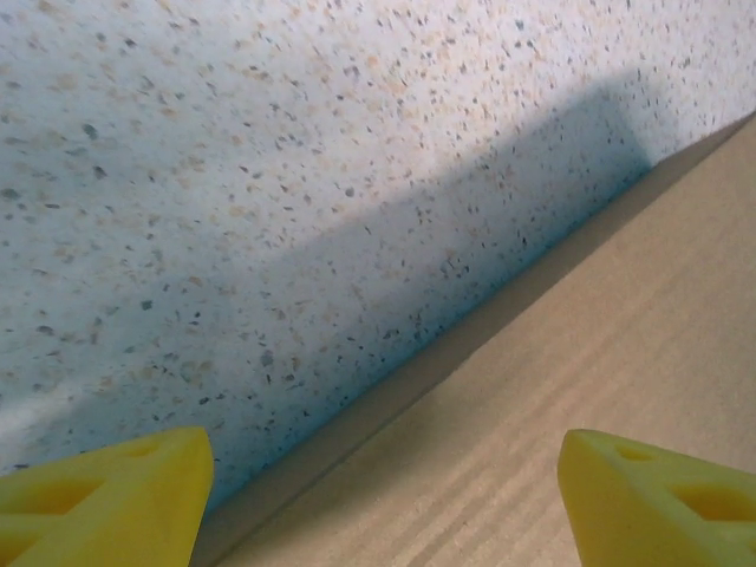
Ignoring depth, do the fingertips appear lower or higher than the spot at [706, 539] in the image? Higher.
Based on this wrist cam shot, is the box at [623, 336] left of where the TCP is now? No.
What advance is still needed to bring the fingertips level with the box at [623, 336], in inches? 2.0
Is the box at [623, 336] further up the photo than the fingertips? Yes.
